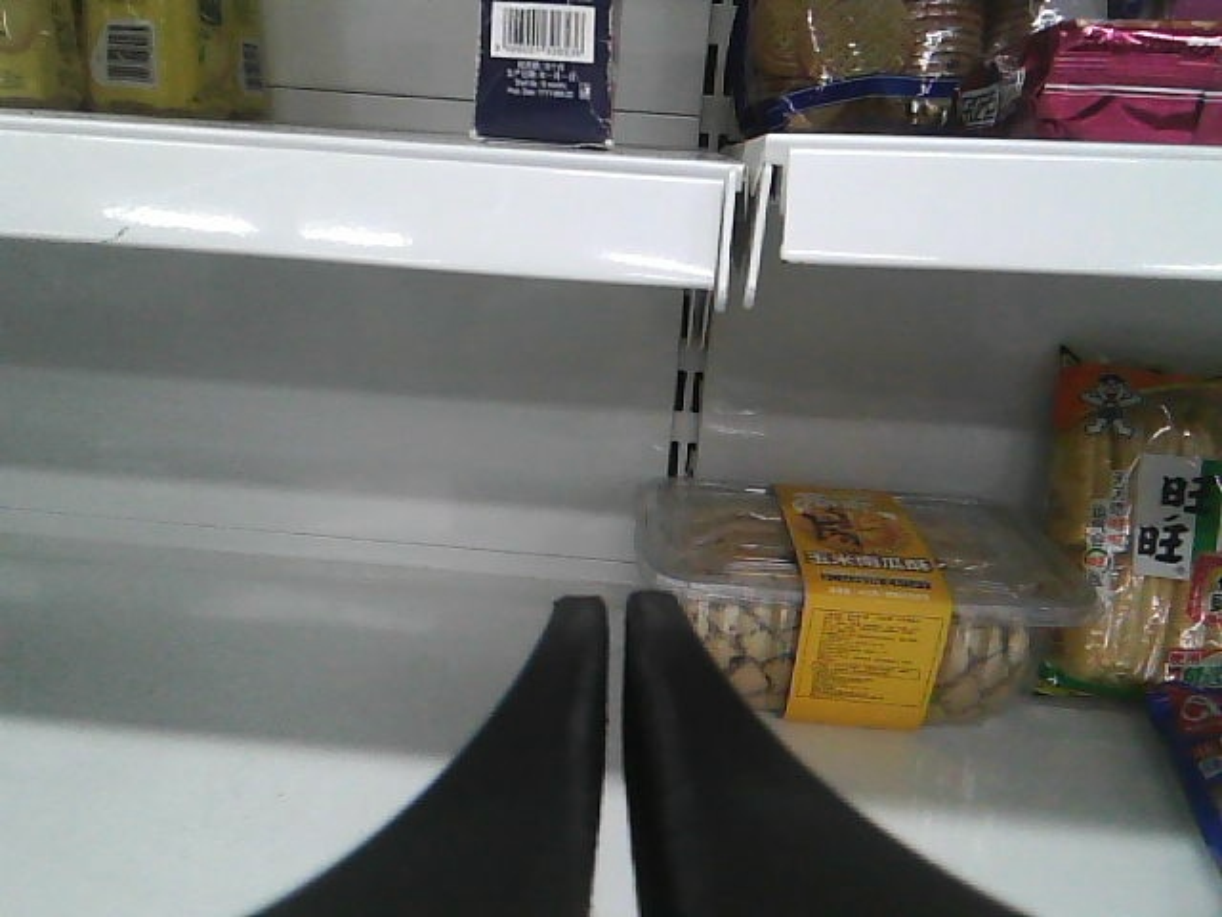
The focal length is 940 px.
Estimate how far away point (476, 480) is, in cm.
64.9
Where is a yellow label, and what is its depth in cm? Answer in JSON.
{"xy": [875, 612], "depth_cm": 47.1}
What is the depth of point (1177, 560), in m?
0.540
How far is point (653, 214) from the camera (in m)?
0.242
